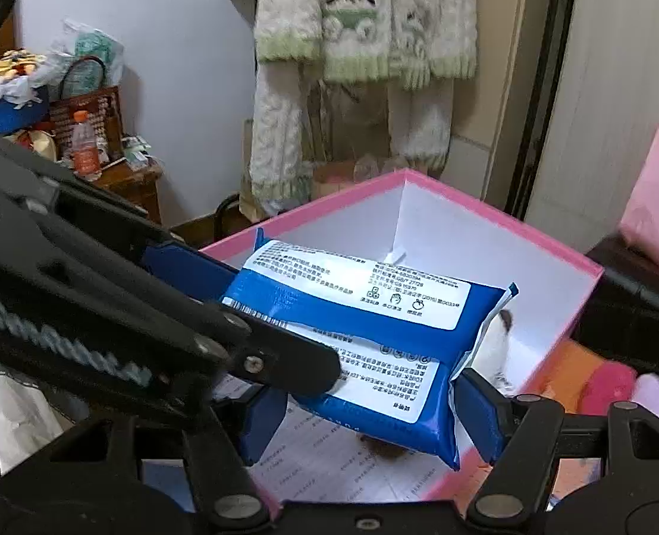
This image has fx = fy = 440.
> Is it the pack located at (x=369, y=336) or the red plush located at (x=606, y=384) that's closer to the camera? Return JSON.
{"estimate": "pack"}
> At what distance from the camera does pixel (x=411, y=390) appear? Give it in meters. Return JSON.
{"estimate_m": 0.136}
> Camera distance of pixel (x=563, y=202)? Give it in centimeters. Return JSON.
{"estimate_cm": 96.5}
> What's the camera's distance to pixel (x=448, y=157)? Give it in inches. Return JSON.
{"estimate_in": 50.6}
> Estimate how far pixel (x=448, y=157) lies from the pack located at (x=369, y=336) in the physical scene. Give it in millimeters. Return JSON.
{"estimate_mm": 1239}
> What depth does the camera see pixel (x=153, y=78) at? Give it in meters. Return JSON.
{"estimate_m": 1.247}
